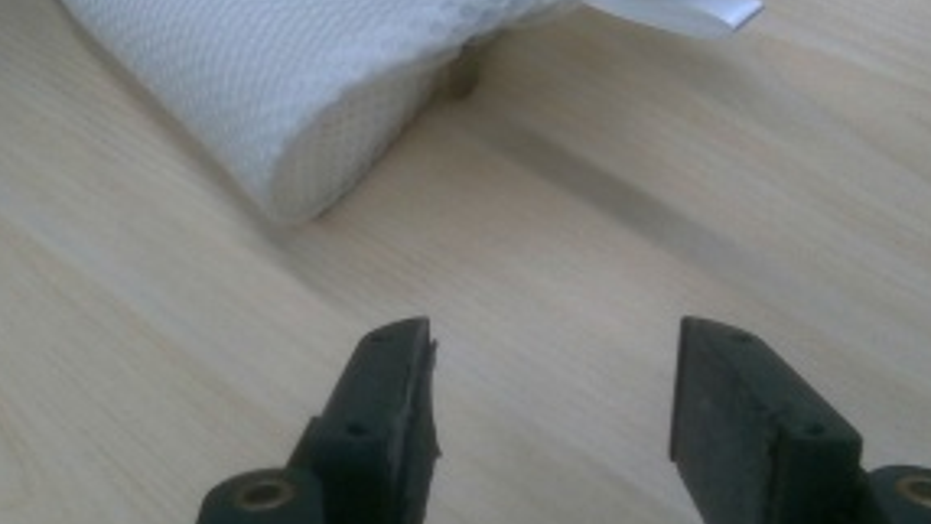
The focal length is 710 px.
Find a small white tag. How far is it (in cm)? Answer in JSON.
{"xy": [681, 4], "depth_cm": 17.9}
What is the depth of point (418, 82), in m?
0.186
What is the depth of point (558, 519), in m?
0.148
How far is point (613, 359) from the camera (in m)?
0.159
